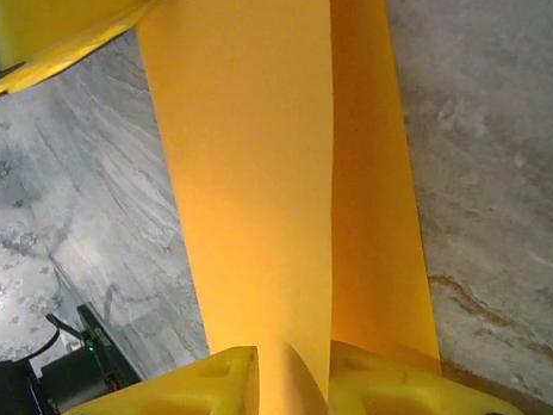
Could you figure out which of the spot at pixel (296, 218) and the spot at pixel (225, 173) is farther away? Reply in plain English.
The spot at pixel (225, 173), by depth.
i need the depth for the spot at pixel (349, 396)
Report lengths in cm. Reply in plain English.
I'd estimate 7.0 cm.
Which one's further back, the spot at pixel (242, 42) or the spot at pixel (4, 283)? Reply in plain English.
The spot at pixel (4, 283), it's more distant.
